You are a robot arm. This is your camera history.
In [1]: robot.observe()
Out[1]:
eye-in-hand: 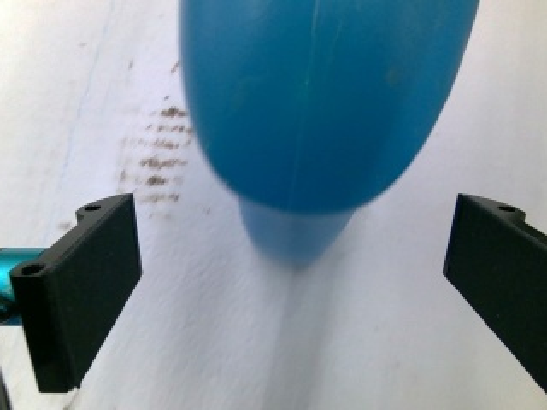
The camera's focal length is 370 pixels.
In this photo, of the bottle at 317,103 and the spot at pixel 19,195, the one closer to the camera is the bottle at 317,103.
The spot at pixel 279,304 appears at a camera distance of 20 cm.
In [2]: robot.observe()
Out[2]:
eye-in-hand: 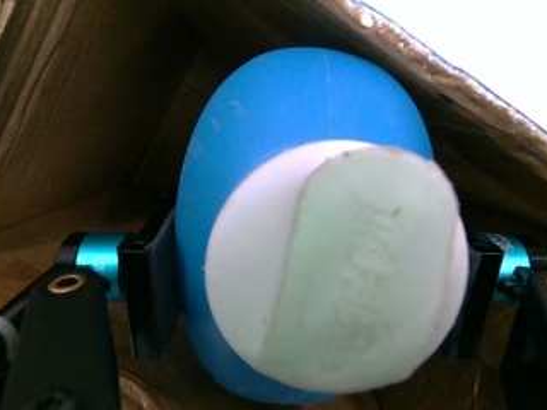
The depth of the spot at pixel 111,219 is 16 cm.
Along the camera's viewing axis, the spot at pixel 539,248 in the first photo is 7 cm out.
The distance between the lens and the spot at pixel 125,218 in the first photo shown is 10 cm.
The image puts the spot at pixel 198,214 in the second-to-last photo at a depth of 22 cm.
